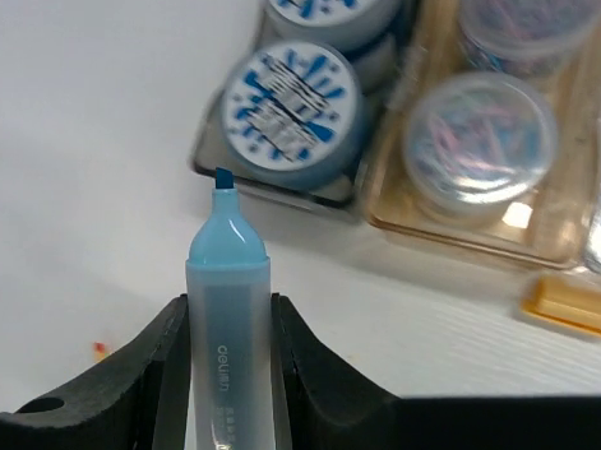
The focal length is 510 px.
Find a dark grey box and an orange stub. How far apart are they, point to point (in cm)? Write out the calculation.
Dark grey box: at (209, 147), depth ≈ 23.7 cm
Orange stub: at (579, 305), depth ≈ 21.9 cm
Gap in the image plane ≈ 17.9 cm
Depth gap = 23.7 − 21.9 = 1.8 cm
Straight-line distance = √(gap in the image plane² + depth gap²) = √(17.9² + 1.8²) = 18.0 cm
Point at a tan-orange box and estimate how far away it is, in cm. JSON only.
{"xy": [388, 222], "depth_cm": 20.5}
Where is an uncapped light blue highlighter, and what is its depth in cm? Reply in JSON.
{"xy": [225, 369], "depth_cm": 14.0}
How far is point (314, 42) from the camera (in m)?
0.218
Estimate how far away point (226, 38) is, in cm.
31.5
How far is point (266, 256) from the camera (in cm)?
14.1
